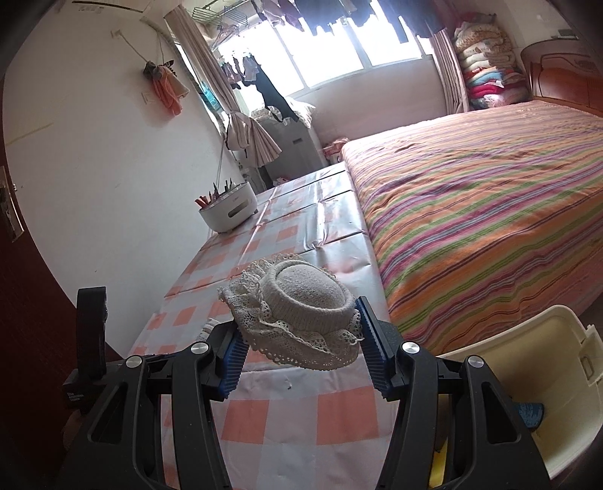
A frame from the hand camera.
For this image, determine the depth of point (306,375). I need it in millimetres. 226
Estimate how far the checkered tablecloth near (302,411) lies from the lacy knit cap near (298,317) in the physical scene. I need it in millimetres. 167
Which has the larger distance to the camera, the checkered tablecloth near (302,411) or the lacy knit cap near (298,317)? checkered tablecloth
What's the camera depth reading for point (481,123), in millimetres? 745
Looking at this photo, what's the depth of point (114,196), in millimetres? 658
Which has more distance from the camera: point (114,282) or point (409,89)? point (409,89)
